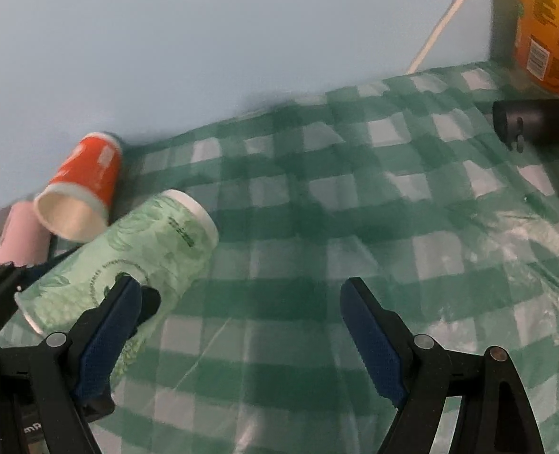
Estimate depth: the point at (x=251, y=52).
22.8 centimetres
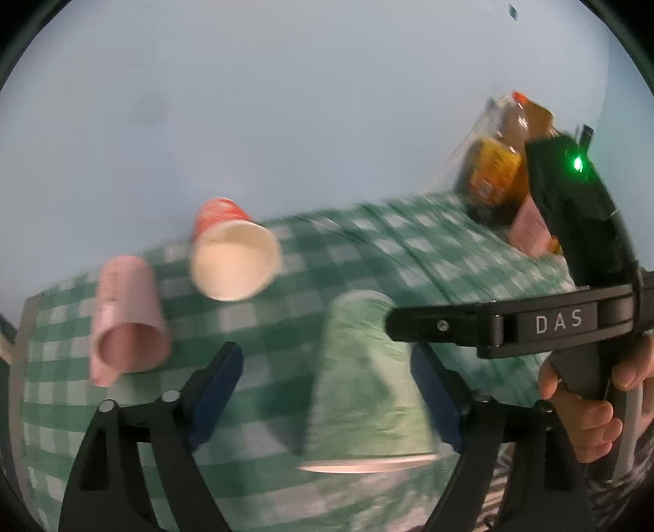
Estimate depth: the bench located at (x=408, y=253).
32.5 centimetres
